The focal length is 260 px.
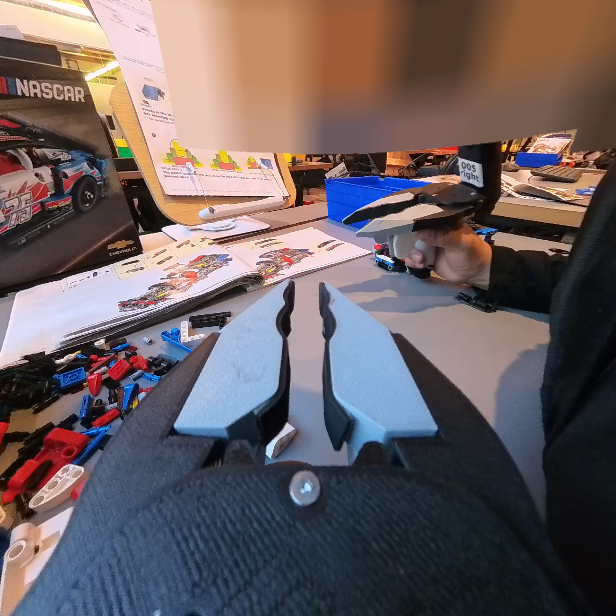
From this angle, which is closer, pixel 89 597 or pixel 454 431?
pixel 89 597

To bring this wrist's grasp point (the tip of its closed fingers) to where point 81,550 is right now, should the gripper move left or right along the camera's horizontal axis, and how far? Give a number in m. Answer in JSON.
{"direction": "left", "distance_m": 0.039}

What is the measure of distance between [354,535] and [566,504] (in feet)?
0.61

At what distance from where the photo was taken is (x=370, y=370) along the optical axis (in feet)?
0.26

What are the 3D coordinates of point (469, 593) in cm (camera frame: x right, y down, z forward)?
(2.4, 4.2, 3.8)

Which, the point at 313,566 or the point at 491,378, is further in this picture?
the point at 491,378

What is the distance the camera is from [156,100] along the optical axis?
1.460ft

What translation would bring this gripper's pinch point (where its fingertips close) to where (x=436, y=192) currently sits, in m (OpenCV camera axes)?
(0.162, -0.131, 0.174)

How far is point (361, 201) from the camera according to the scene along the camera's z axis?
0.62 metres

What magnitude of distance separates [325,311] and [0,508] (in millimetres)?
208

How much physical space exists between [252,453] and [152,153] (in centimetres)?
53.2

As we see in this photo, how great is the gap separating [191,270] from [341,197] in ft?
1.50

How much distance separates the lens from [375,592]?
0.126ft

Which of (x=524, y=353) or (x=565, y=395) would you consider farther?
(x=524, y=353)

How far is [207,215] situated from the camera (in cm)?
47.2

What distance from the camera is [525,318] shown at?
0.33 meters

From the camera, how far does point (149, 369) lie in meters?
0.24

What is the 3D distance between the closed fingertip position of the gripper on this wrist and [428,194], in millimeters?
264

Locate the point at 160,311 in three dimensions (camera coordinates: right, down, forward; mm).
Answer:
(-171, 4, 300)

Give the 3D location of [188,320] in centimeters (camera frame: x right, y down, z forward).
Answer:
(-14.3, 1.5, 30.9)

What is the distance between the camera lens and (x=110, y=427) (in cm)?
18.8

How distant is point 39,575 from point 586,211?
0.953 feet

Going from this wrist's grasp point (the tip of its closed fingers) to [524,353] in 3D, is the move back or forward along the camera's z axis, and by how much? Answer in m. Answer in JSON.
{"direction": "forward", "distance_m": 0.118}

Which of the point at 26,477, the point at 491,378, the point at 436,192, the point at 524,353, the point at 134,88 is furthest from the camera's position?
the point at 134,88

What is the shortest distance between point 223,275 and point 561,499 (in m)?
0.37

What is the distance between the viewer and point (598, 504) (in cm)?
13.0

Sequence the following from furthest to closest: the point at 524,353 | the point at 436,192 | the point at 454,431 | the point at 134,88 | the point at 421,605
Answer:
the point at 134,88
the point at 436,192
the point at 524,353
the point at 454,431
the point at 421,605
